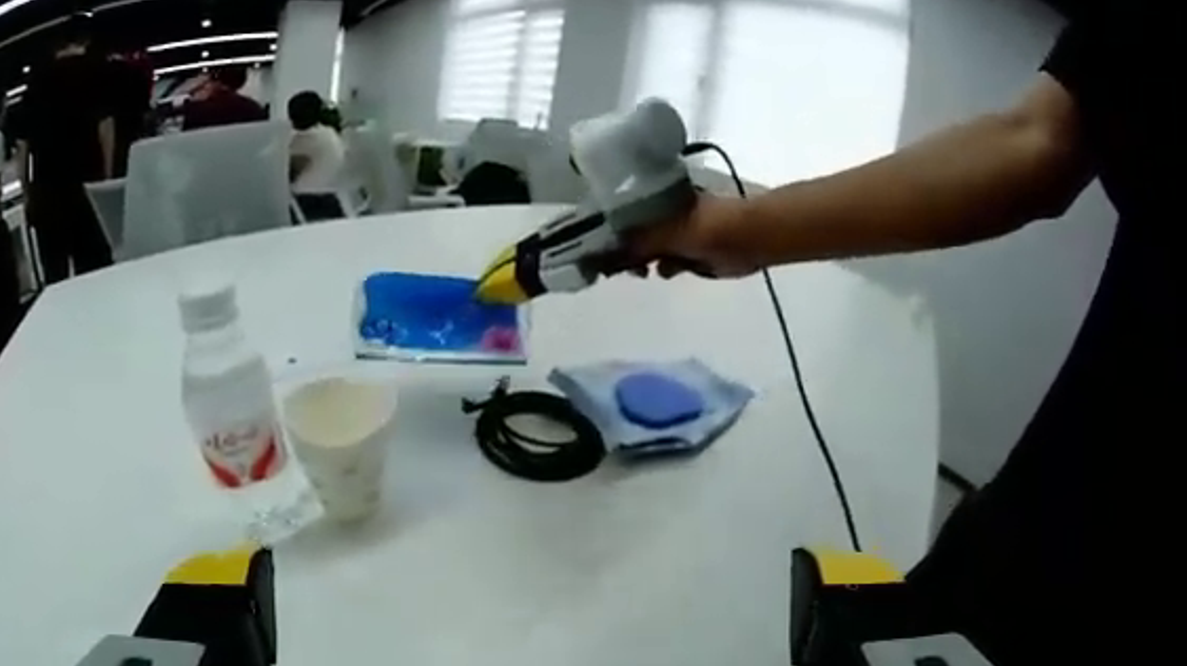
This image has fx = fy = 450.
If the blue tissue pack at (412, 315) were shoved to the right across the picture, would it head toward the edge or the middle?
the middle
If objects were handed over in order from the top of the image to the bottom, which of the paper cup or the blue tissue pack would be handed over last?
the paper cup
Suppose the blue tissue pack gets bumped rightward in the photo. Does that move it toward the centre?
yes
